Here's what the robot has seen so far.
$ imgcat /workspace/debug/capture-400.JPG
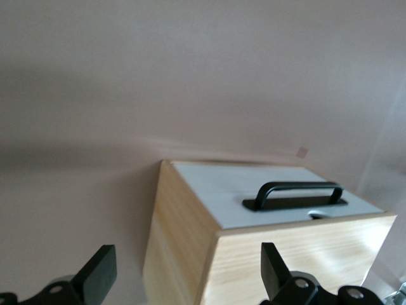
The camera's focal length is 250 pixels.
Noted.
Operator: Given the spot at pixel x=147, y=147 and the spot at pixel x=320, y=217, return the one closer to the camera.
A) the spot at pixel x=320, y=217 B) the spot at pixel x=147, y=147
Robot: A) the spot at pixel x=320, y=217
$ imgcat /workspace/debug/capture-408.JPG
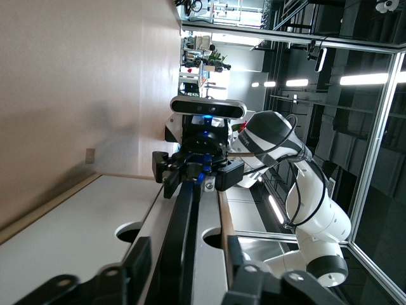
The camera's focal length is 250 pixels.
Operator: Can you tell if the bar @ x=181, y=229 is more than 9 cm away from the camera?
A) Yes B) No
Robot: A) Yes
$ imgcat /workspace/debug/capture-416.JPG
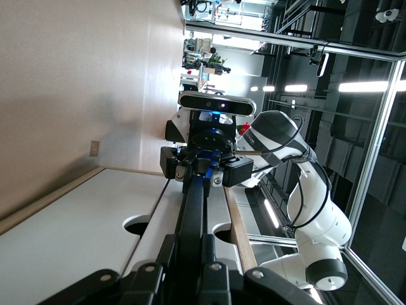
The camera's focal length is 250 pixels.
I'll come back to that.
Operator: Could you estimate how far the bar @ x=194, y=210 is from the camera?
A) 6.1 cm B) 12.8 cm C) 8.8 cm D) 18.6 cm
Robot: D) 18.6 cm
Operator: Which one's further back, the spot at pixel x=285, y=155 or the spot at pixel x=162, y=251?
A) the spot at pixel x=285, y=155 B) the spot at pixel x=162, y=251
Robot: A) the spot at pixel x=285, y=155
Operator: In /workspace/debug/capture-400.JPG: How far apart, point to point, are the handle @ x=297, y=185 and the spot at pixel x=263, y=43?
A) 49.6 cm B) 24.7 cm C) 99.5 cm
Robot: B) 24.7 cm
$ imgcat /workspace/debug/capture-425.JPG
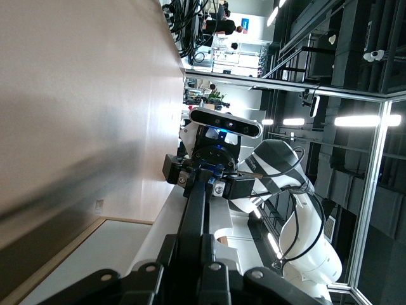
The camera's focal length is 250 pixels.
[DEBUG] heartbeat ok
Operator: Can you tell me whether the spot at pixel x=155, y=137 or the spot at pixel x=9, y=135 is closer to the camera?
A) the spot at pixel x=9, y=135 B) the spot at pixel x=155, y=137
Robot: A) the spot at pixel x=9, y=135
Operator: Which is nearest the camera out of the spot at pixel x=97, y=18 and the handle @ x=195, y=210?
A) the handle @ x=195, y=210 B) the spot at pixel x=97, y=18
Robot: A) the handle @ x=195, y=210
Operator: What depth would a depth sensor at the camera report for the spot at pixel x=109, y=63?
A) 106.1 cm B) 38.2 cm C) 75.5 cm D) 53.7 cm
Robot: B) 38.2 cm
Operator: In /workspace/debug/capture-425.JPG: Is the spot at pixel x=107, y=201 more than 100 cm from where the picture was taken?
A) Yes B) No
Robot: B) No
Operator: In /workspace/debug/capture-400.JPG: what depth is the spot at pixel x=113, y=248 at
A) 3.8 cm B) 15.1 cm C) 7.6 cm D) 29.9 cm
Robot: B) 15.1 cm
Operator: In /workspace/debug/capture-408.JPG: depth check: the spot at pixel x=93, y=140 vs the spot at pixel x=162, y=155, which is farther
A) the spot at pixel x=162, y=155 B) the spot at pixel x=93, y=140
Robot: B) the spot at pixel x=93, y=140
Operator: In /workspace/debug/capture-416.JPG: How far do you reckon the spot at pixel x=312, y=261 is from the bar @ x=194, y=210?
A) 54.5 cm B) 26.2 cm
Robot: A) 54.5 cm
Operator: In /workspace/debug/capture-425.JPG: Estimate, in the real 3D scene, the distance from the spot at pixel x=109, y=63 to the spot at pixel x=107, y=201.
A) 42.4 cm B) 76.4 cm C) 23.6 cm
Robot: C) 23.6 cm
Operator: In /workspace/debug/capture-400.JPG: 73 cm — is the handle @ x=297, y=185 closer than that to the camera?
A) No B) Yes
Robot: B) Yes
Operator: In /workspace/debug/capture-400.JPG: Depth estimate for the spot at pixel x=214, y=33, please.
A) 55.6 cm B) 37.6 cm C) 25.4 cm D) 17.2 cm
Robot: B) 37.6 cm
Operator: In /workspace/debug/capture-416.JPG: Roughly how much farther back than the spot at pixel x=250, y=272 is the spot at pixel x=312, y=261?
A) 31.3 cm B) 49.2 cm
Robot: B) 49.2 cm
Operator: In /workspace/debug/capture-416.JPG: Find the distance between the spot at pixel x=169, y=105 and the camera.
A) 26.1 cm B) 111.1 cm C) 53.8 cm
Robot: B) 111.1 cm
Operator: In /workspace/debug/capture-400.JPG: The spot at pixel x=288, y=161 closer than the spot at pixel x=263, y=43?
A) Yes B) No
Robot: B) No
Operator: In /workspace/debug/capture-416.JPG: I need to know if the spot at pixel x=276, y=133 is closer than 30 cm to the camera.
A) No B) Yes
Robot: A) No
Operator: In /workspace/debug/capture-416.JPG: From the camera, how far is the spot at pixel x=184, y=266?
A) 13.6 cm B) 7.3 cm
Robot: A) 13.6 cm
